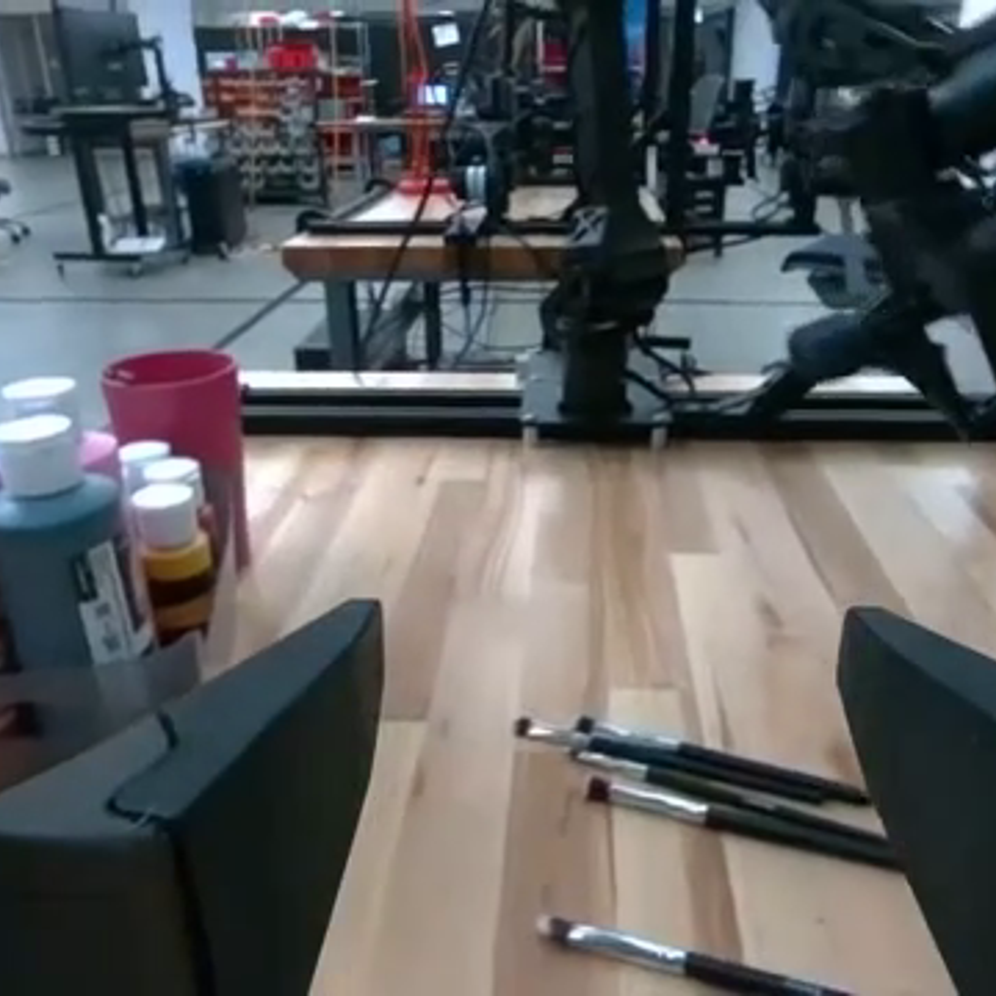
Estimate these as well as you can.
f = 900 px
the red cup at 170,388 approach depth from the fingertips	39 cm
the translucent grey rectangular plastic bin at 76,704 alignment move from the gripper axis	Left by 19 cm and down by 13 cm
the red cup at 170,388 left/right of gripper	Left
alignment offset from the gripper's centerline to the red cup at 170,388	Left by 21 cm and down by 5 cm
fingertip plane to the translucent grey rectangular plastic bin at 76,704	20 cm
